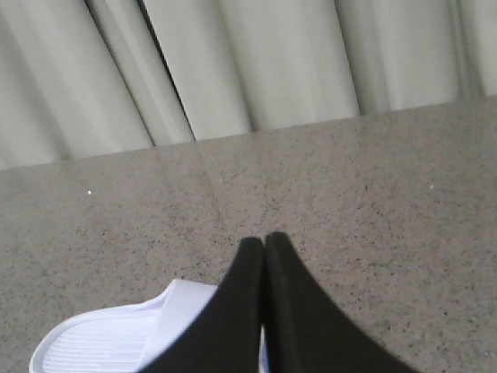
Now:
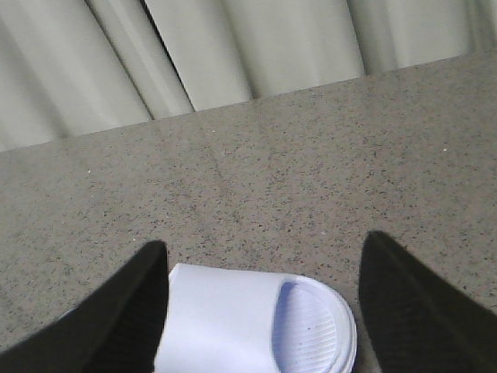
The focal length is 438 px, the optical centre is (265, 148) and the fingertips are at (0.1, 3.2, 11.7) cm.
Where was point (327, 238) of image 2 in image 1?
[318, 264]
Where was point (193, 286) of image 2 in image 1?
[188, 299]
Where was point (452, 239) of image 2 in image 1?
[435, 269]
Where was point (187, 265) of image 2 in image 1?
[183, 281]
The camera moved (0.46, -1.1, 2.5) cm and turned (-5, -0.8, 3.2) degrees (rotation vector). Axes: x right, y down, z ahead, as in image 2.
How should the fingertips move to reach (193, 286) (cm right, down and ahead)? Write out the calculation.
Same point in image 1: (188, 299)
Lens distortion: small
Corrected for the turn = (188, 299) rotated by (5, 0.8, -3.2) degrees = (203, 261)
Disparity in y = 261 - 286 = -25 px
Pixels from centre = 261 - 148 = 113 px
Depth = (focal length * move down - pixels from centre * move ahead) / disparity = (438 * (-1.1) - 113 * 2.5) / (-25) = (-481.8 - 282.5) / (-25) = -764.3 / (-25) = 30.6 cm
Right of the camera = (x - centre x) * depth / focal length = (193 - 265) * 30.6 / 438 = -5.0 cm
Down from the camera = (y - centre y) * depth / focal length = (286 - 148) * 30.6 / 438 = 9.6 cm
From the fingertips = (right, down, depth) - fingertips = (-5.0, 9.6, 30.6) - (0.1, 3.2, 11.7) = (-5.1, 6.4, 18.9) cm
Between the fingers? no
